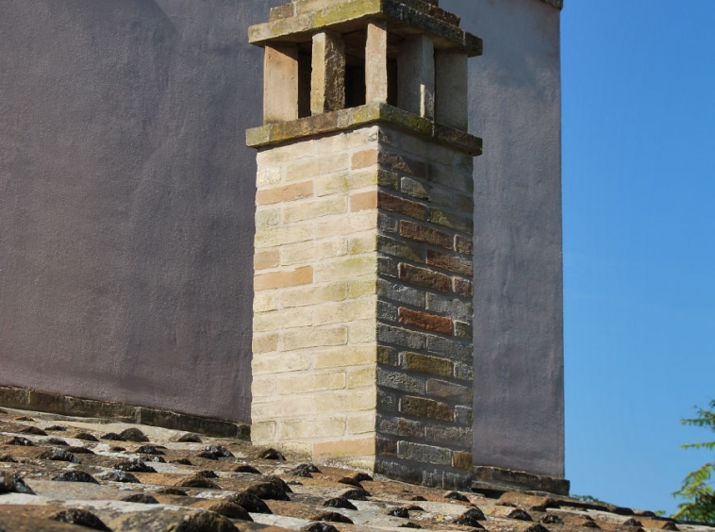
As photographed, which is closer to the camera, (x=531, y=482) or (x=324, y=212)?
(x=324, y=212)

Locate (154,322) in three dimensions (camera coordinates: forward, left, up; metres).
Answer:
(13.22, 1.17, -0.32)

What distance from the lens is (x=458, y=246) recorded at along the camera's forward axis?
424 inches

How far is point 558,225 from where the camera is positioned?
18.2m

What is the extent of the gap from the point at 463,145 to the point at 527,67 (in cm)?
753

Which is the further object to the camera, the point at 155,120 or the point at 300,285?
the point at 155,120

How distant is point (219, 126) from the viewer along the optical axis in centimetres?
1420

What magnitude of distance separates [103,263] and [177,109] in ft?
4.50

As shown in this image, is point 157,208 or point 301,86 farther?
point 157,208

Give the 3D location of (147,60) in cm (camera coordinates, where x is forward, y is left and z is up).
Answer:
(1362, 125, 122)

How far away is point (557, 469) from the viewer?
1748 cm

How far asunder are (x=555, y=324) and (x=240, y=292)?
439cm

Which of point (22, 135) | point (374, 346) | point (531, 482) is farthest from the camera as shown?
point (531, 482)

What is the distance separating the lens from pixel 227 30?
47.4ft

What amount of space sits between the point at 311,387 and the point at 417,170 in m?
1.16

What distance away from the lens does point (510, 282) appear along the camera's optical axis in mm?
17399

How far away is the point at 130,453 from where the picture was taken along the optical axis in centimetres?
855

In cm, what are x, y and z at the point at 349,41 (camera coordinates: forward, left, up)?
(1123, 4, 110)

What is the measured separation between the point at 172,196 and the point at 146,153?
329mm

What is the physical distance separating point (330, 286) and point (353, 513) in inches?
124

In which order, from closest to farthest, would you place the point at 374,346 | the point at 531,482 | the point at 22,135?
1. the point at 374,346
2. the point at 22,135
3. the point at 531,482

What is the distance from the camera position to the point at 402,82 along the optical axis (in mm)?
11122

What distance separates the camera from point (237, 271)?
555 inches
